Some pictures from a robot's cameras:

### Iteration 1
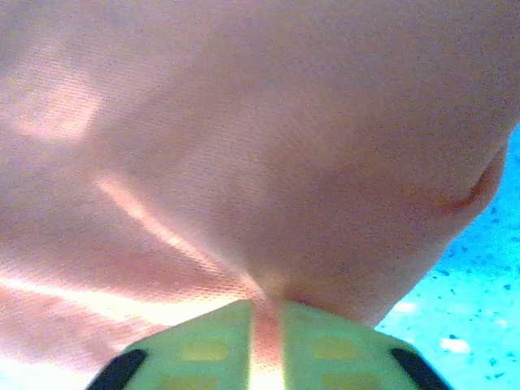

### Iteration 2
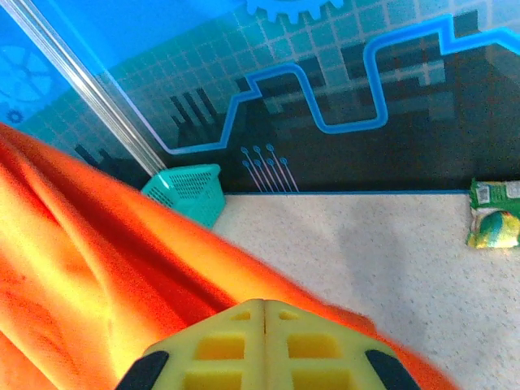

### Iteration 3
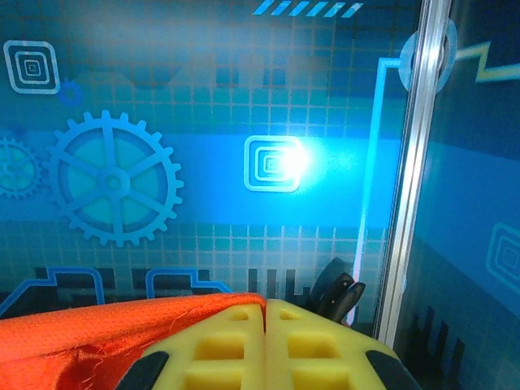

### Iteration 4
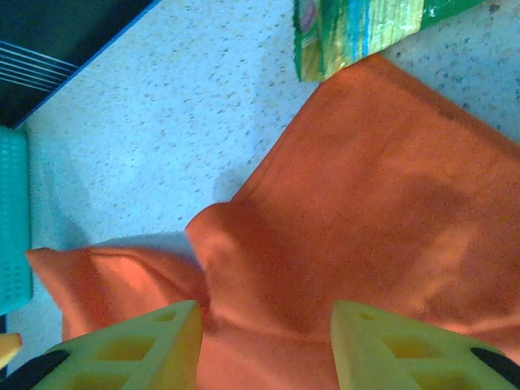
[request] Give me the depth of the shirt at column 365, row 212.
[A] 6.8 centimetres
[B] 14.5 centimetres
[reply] B
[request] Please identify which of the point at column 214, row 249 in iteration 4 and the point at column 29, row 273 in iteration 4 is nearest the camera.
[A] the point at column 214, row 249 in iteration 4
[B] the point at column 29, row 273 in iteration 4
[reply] A
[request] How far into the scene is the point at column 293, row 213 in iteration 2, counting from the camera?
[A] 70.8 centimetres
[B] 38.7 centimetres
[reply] A
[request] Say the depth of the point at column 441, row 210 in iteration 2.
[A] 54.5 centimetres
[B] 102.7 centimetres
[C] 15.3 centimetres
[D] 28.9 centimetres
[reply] A
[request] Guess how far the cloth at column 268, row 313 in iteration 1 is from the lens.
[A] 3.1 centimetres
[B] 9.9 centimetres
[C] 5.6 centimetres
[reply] B
